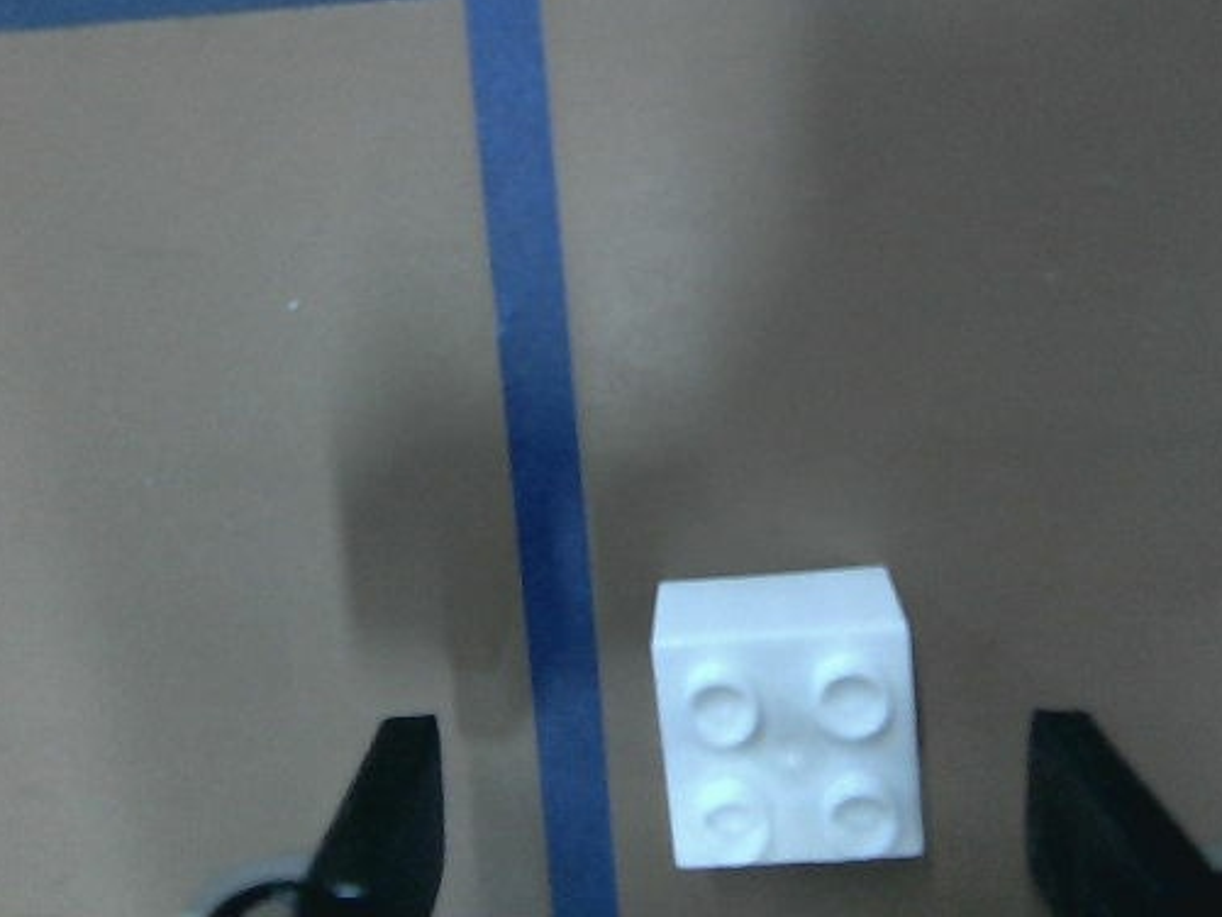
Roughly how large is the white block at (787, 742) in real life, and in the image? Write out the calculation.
Physical span ≈ 3.6 cm
Opposite edges: (776, 576), (796, 861)
Span in the image = √((796 - 776)² + (861 - 576)²) = 286 px
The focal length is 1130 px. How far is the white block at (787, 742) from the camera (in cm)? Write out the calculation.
Depth = focal length · physical span / span in the image = 1130 · 3.6 / 286 = 14.2 cm
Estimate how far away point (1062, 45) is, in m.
0.14
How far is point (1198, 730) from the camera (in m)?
0.16
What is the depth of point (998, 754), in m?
0.16
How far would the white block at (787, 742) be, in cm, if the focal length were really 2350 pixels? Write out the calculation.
Depth = focal length · physical span / span in the image = 2350 · 3.6 / 286 = 29.6 cm
